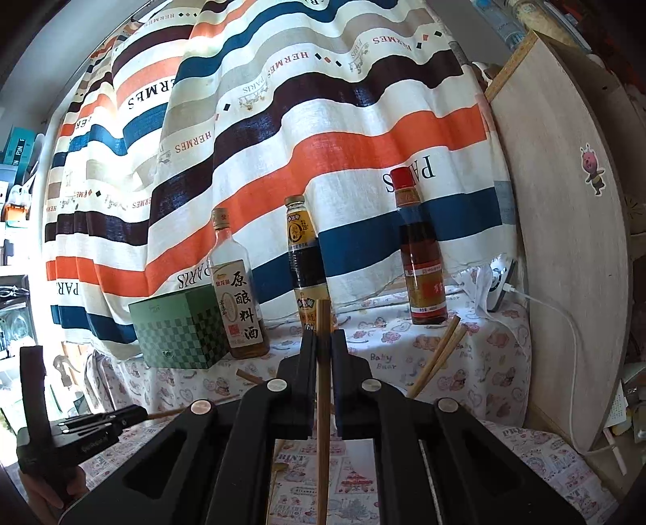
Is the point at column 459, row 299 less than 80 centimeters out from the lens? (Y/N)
Y
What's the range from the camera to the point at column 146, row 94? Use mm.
365 millimeters
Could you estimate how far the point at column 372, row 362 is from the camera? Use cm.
33.7 centimeters
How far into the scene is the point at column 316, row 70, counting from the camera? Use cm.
31.5 centimeters
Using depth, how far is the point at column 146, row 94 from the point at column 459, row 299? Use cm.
83.8 centimeters
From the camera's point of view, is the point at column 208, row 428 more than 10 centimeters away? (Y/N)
N
